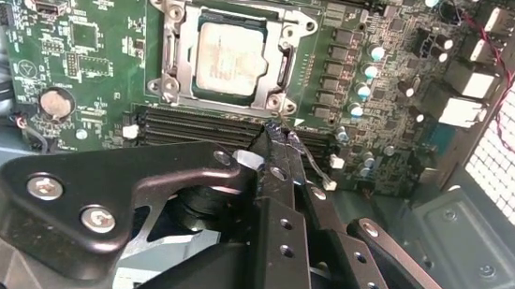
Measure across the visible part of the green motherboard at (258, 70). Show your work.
True size ~ 28.9 cm
Opposite edges: (12, 70), (447, 70)
Size in the image = 447 - 12 = 435 px
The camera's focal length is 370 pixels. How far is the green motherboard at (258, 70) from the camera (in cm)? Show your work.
Depth = focal length * true size / size in the image = 370 * 28.9 / 435 = 24.6 cm
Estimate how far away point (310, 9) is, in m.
0.224
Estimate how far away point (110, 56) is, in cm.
24.1
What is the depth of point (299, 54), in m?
0.239
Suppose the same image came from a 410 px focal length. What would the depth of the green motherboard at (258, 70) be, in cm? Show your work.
Depth = focal length * true size / size in the image = 410 * 28.9 / 435 = 27.2 cm
